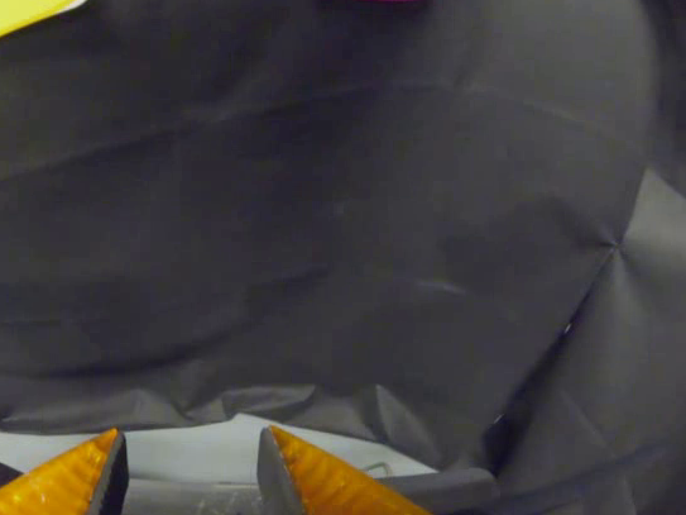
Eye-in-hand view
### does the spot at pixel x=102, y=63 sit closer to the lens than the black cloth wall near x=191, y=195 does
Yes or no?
yes

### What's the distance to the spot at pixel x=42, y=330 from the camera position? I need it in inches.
Roughly 22.5 inches from the viewpoint.

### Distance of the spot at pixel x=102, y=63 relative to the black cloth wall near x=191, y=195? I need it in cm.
Straight line: 21.1 centimeters.

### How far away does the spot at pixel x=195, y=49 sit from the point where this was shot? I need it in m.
0.311 meters from the camera.

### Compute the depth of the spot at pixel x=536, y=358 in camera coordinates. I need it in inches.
23.9 inches from the camera.

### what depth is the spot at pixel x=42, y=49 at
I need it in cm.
It's roughly 24.3 centimeters from the lens.

